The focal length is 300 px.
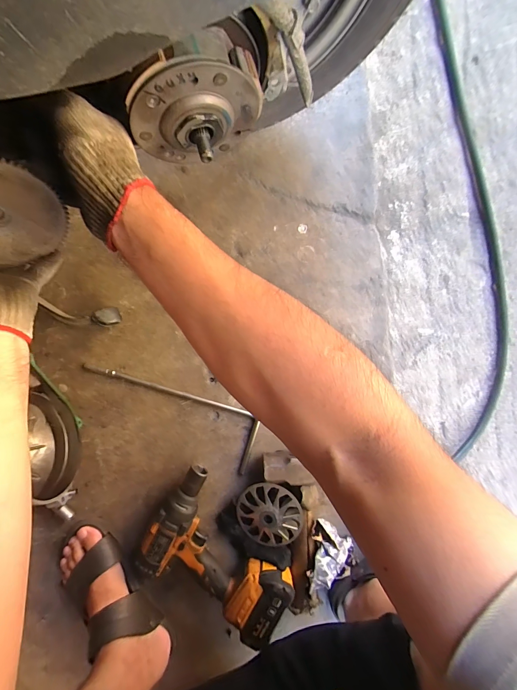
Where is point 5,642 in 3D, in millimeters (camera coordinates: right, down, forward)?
(-161, 189, 192)

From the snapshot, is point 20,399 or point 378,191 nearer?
point 20,399

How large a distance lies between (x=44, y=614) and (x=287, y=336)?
0.698m

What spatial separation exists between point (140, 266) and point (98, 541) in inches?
19.01

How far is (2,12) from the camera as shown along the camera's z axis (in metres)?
0.111

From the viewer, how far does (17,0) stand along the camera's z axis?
11.0 cm

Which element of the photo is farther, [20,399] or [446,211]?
[446,211]

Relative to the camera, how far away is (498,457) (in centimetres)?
59.1

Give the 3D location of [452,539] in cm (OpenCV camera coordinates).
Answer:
(8.8, 8.9, 13.8)

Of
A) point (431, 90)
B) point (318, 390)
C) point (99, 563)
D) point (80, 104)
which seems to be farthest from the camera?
point (431, 90)

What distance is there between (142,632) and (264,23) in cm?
72.8

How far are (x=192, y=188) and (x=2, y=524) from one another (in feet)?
1.665

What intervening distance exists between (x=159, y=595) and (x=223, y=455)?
0.831 ft

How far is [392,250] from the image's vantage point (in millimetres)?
548

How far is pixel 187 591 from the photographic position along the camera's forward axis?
1.696 ft

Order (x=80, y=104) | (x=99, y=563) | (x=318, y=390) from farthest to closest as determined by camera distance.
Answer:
1. (x=99, y=563)
2. (x=80, y=104)
3. (x=318, y=390)

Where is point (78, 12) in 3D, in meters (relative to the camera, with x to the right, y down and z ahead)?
(-0.071, -0.132, 0.120)

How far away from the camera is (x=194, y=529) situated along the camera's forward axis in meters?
0.473

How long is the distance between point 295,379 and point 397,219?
1.628 feet

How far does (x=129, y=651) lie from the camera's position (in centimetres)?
41.9

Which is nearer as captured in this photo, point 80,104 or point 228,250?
point 80,104

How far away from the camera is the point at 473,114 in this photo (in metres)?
0.576

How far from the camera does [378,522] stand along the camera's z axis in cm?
15.8
